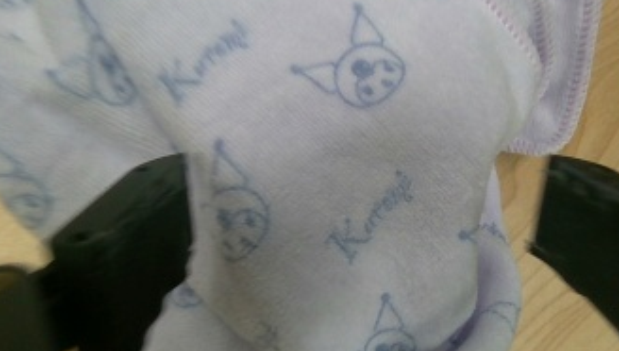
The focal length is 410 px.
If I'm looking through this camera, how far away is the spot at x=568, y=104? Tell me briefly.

The spot at x=568, y=104 sits 0.160 m from the camera.

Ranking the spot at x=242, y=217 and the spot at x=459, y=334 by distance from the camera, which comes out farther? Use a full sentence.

Checking the spot at x=242, y=217 against the spot at x=459, y=334, the farther from the camera turns out to be the spot at x=459, y=334.

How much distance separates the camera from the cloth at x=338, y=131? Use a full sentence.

Looking through the camera, the cloth at x=338, y=131 is about 0.104 m away.

